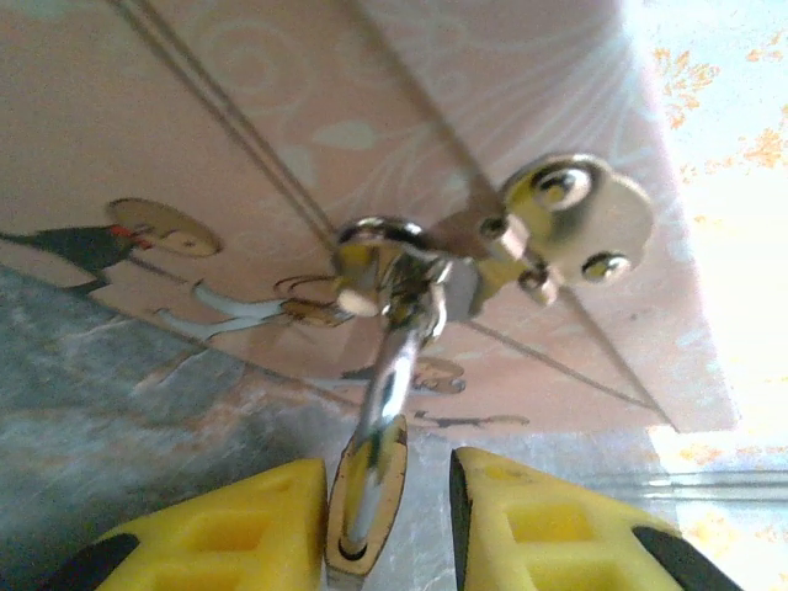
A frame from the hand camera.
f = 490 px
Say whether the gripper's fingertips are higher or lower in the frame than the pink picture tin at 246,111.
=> lower
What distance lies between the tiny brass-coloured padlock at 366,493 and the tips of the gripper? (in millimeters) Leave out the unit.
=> 29
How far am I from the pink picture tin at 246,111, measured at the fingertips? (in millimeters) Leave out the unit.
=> 74
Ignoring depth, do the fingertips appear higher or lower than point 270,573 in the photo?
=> higher
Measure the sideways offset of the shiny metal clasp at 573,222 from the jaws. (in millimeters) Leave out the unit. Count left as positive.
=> -18
